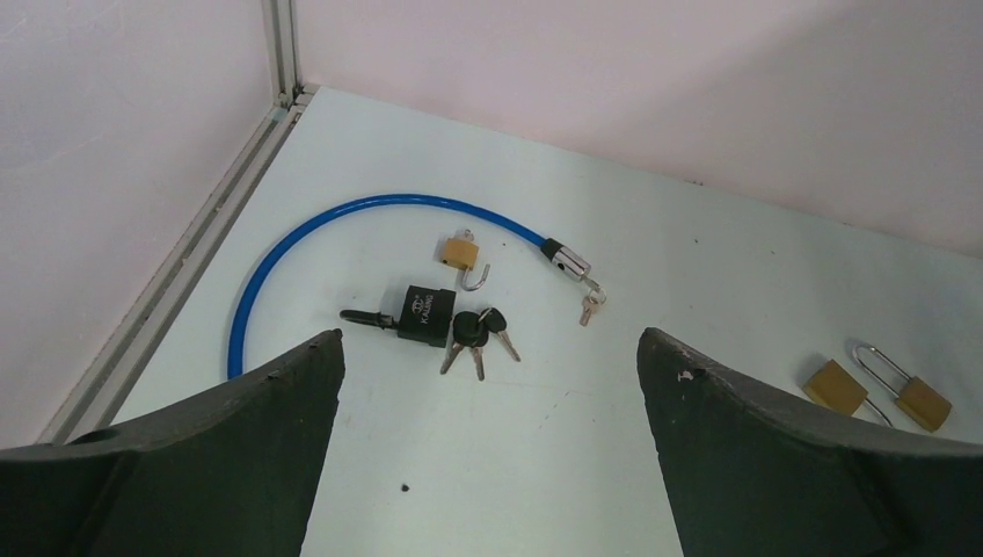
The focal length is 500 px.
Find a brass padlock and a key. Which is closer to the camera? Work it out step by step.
Brass padlock: pixel (919, 400), depth: about 56.7 cm
Key: pixel (493, 319), depth: about 50.8 cm
Compare the depths: 50.8 < 56.7
Closer to the camera: key
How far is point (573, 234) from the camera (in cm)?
62.5
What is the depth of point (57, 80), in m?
0.340
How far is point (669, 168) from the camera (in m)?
0.750
